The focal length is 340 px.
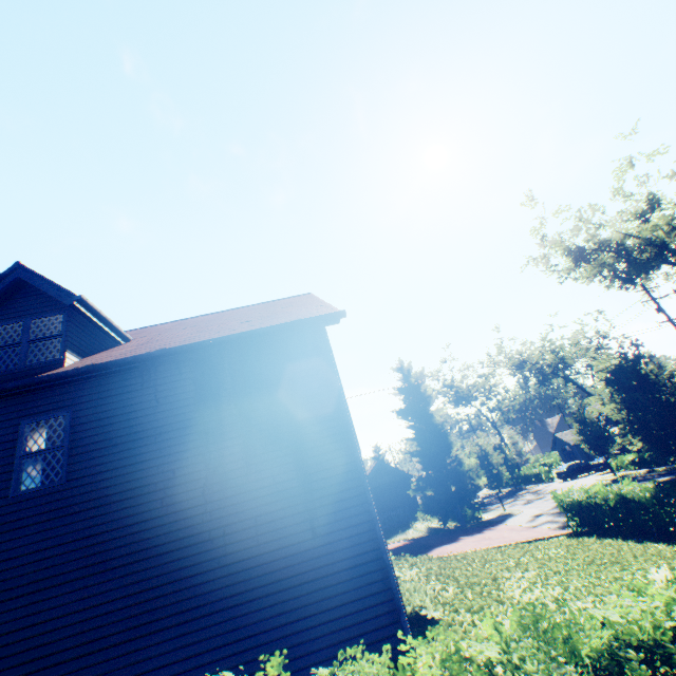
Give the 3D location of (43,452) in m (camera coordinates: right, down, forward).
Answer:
(-6.34, 2.47, 7.28)

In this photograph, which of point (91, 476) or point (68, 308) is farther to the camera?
point (68, 308)

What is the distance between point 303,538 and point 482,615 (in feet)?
12.6

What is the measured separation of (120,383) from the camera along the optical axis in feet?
26.3

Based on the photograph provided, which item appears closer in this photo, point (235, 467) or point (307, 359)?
point (235, 467)

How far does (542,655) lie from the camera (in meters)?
2.99

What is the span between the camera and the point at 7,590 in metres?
6.18

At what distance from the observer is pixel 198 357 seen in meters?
8.37

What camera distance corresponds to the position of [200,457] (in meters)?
7.30

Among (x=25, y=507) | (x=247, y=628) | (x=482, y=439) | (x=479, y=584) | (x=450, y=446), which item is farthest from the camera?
(x=482, y=439)

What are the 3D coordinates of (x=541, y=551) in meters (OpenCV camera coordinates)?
(7.83, 8.23, 13.01)

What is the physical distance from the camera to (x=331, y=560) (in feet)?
21.4

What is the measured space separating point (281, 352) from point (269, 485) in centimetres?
307

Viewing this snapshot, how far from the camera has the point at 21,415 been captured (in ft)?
25.0

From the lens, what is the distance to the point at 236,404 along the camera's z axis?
7863 millimetres

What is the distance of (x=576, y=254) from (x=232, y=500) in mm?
31420

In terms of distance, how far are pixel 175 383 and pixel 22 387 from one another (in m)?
3.23

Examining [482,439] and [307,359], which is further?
[482,439]

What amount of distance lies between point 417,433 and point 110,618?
26346 mm

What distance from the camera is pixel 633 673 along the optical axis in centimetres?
273

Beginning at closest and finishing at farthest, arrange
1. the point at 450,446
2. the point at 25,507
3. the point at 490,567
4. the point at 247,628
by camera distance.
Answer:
the point at 247,628 < the point at 25,507 < the point at 490,567 < the point at 450,446

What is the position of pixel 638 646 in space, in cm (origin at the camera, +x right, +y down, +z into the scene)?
(267, 275, 301)

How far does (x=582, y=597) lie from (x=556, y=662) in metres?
6.49
